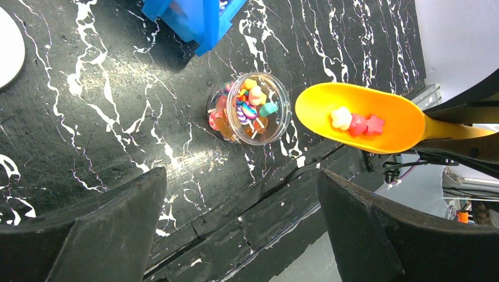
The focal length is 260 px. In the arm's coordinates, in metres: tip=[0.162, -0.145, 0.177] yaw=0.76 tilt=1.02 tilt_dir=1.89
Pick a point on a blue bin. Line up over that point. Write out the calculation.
Blue bin: pixel (195, 17)
Spot straight below the gripper: (159, 159)
Error right in the image ≈ 0.016 m
Error up in the image ≈ 0.140 m
Image right, in the arm's axes = (cos(yaw), sin(yaw)) = (cos(0.76), sin(0.76)) = (0.725, 0.689)
Image up, in the arm's axes = (-sin(yaw), cos(yaw)) = (-0.689, 0.725)
Move = error right × image right + error up × image up = 0.016 × (0.725, 0.689) + 0.140 × (-0.689, 0.725) = (-0.085, 0.113) m
New position = tip + move = (0.162, -0.145) + (-0.085, 0.113) = (0.077, -0.032) m
Length of the move = √((-0.085)² + 0.113²) = 0.141 m
Lined up before the move (within 0.02 m)? 0.141 ≥ 0.02, so no
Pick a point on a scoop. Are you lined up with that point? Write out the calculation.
Scoop: pixel (409, 127)
Spot straight below the gripper: (159, 159)
Error right in the image ≈ 0.187 m
Error up in the image ≈ 0.034 m
Image right, in the arm's axes = (cos(yaw), sin(yaw)) = (cos(0.76), sin(0.76)) = (0.725, 0.689)
Image up, in the arm's axes = (-sin(yaw), cos(yaw)) = (-0.689, 0.725)
Move = error right × image right + error up × image up = 0.187 × (0.725, 0.689) + 0.034 × (-0.689, 0.725) = (0.112, 0.153) m
New position = tip + move = (0.162, -0.145) + (0.112, 0.153) = (0.274, 0.008) m
Length of the move = √(0.112² + 0.153²) = 0.190 m
Lined up (within 0.02 m)? 0.190 ≥ 0.02, so no
